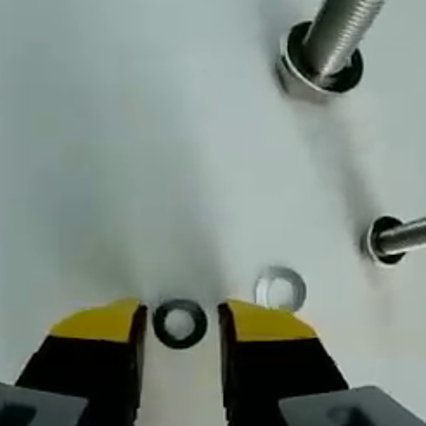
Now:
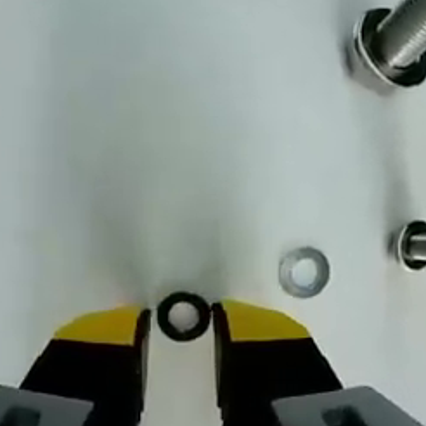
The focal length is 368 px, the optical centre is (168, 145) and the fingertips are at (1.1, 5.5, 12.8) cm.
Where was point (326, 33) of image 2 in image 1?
[256, 56]
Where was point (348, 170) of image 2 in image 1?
[303, 184]
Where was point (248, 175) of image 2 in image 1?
[205, 208]
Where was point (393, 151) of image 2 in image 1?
[345, 155]
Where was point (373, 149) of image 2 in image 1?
[323, 158]
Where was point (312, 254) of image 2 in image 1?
[285, 274]
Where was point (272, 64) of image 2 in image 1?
[208, 98]
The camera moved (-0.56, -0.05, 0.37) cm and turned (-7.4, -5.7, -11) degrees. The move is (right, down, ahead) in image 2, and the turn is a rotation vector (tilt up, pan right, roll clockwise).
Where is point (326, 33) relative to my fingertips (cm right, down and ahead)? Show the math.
Same point in image 1: (256, 56)
Lens distortion: too large to triangulate
Estimated depth ~ 14.9 cm
Right of the camera ~ 7.1 cm
Down from the camera ~ -5.0 cm
From the fingertips = (right, down, depth) - fingertips = (7.1, -5.0, 14.9) - (1.1, 5.5, 12.8) = (6.0, -10.5, 2.1) cm
Between the fingers? no
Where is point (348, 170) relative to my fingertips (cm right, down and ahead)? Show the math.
Same point in image 1: (303, 184)
Lens distortion: too large to triangulate
Estimated depth ~ 13.5 cm
Right of the camera ~ 7.3 cm
Down from the camera ~ 1.0 cm
From the fingertips = (right, down, depth) - fingertips = (7.3, 1.0, 13.5) - (1.1, 5.5, 12.8) = (6.2, -4.5, 0.7) cm
Between the fingers? no
